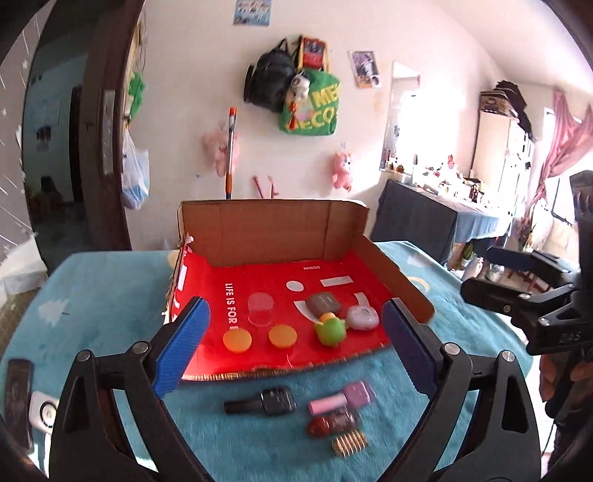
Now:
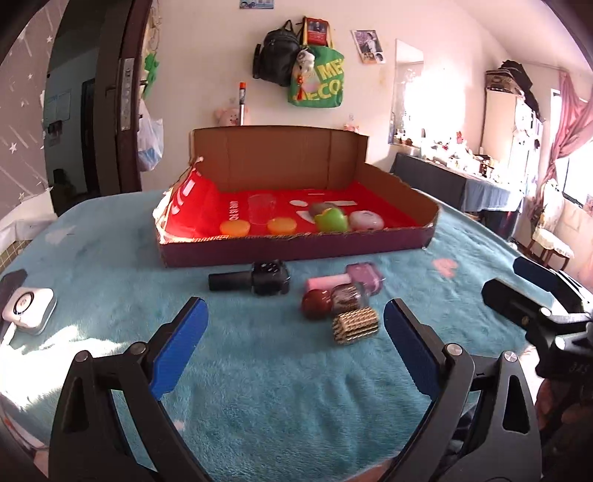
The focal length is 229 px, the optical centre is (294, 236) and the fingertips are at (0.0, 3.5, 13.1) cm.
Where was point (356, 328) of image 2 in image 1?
[350, 450]
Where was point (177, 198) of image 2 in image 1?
[174, 304]
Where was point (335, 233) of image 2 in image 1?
[334, 347]
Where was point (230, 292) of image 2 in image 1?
[244, 414]
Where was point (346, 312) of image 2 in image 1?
[343, 435]
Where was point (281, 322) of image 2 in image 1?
[291, 441]
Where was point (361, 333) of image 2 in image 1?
[353, 452]
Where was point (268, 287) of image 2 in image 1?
[278, 412]
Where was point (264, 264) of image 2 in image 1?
[271, 393]
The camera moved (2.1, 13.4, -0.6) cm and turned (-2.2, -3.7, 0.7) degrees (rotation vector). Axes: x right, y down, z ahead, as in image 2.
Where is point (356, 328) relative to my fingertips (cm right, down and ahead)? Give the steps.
Same point in image 1: (350, 450)
Lens distortion: too large to triangulate
Depth by eye ≈ 15.3 cm
Right of the camera ≈ 4.6 cm
Down from the camera ≈ 6.7 cm
From the fingertips = (right, down, depth) − fingertips = (4.6, 6.7, 15.3) − (0.0, 3.5, 13.1) = (4.6, 3.2, 2.2) cm
Between the fingers? no
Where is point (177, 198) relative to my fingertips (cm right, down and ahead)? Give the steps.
Same point in image 1: (174, 304)
Lens distortion: too large to triangulate
Depth by eye ≈ 28.6 cm
Right of the camera ≈ -16.3 cm
Down from the camera ≈ -5.3 cm
From the fingertips = (right, down, depth) − fingertips = (-16.3, -5.3, 28.6) − (0.0, 3.5, 13.1) = (-16.3, -8.8, 15.5) cm
Between the fingers? no
